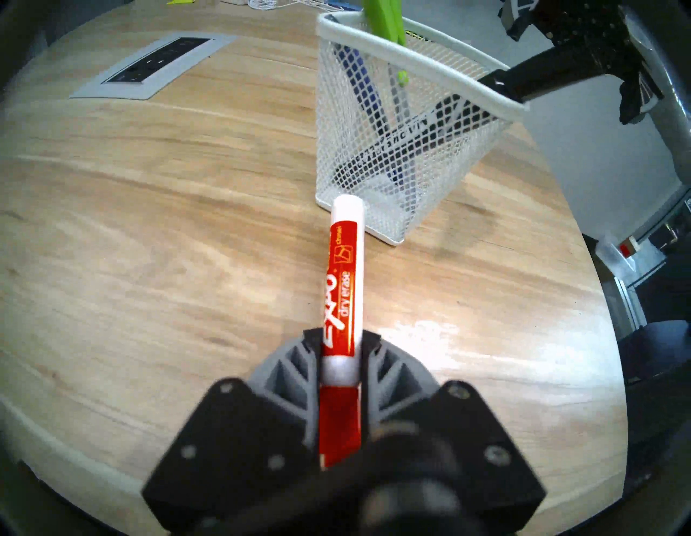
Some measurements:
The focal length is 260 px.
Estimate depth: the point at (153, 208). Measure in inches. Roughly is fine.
It's about 6 inches away.
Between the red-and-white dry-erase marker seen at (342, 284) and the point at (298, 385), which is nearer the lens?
The point at (298, 385) is in front.
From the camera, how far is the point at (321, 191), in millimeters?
The point at (321, 191) sits about 177 millimeters away.
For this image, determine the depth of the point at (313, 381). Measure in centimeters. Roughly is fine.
About 8 centimeters.
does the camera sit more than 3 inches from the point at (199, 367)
Yes
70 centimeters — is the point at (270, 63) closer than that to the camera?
Yes
